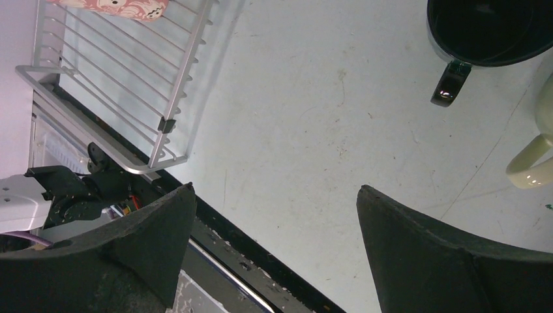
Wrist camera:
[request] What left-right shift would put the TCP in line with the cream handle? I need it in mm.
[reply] Taken left-right from the claw, the cream handle is located 183 mm to the right.
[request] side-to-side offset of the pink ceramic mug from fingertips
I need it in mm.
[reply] Measured sideways from the fingers, the position of the pink ceramic mug is 152 mm to the left.
